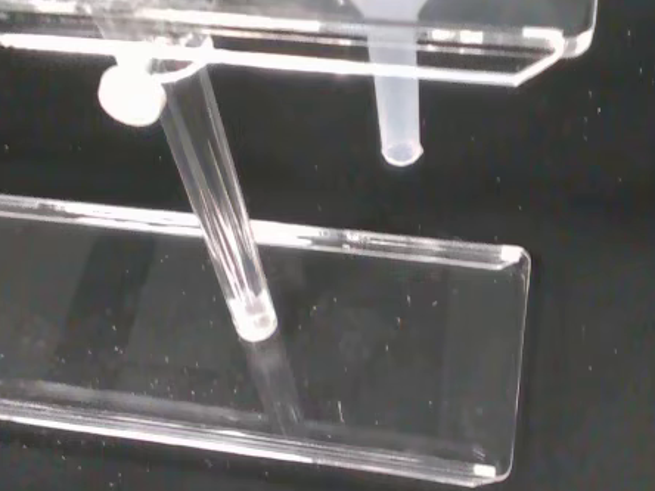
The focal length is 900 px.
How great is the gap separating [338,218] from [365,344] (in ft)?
0.204

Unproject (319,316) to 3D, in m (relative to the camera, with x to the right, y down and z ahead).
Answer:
(-0.003, 0.027, 0.337)

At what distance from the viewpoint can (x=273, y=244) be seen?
0.360 metres

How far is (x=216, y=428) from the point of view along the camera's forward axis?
12.42 inches

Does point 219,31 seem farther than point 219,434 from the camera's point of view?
No

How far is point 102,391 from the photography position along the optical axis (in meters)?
0.329

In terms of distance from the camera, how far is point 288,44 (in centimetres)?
16.5

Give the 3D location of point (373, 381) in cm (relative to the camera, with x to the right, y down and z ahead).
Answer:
(1.7, 4.9, 31.9)

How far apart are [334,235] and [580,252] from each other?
0.315ft

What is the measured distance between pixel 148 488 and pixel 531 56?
0.705 feet

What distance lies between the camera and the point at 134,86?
19.7 centimetres

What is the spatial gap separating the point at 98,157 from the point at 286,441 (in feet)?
0.538

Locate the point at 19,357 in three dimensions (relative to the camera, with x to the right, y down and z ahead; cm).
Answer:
(-11.6, 4.2, 34.2)

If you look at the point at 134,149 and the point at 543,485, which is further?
the point at 134,149

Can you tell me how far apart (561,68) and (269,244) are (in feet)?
0.513

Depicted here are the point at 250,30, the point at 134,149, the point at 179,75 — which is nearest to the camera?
the point at 250,30

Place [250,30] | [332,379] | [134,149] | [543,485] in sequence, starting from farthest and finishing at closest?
[134,149], [332,379], [543,485], [250,30]

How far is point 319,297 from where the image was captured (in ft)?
1.124

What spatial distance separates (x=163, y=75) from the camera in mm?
202

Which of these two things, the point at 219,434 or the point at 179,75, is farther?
the point at 219,434

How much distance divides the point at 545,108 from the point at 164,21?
0.256m

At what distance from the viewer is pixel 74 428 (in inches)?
12.71

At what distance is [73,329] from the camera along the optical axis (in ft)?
1.137
